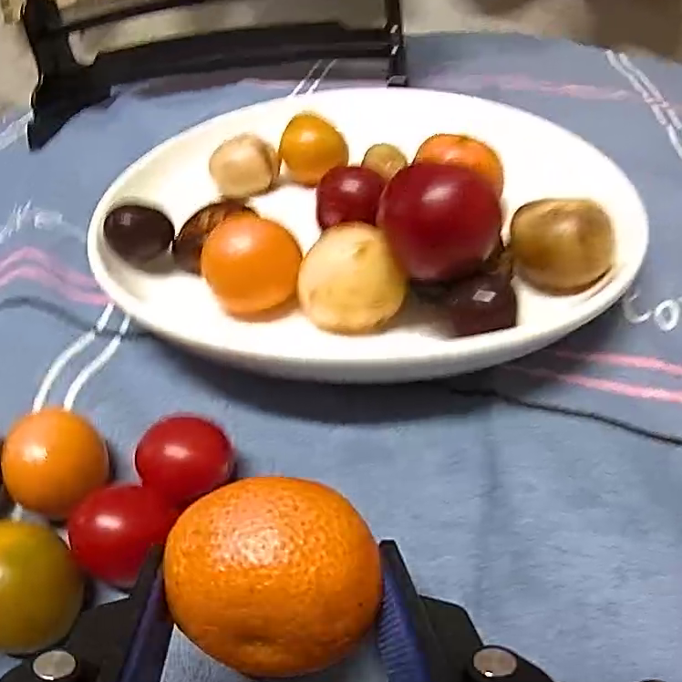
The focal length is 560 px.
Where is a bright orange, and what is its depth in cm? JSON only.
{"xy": [272, 567], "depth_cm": 9.4}
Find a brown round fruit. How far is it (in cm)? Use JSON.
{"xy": [560, 242], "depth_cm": 18.1}
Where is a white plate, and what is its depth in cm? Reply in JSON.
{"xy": [545, 160], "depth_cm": 25.3}
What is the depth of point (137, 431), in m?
0.20
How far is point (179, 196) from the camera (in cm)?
28.9
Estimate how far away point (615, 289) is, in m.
0.16
